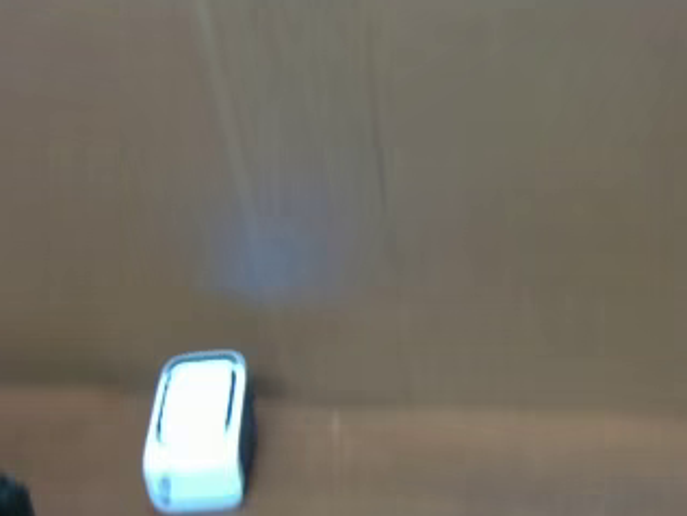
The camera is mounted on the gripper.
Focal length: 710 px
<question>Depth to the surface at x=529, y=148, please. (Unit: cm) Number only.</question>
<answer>59.5</answer>
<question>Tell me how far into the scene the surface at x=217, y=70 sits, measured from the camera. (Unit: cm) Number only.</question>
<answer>64.6</answer>
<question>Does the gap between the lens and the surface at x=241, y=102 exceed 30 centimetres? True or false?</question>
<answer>True.</answer>
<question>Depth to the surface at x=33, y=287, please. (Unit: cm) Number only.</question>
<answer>85.4</answer>
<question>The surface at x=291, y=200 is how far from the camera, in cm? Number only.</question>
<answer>69.1</answer>
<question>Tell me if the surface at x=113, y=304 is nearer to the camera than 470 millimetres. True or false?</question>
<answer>False.</answer>
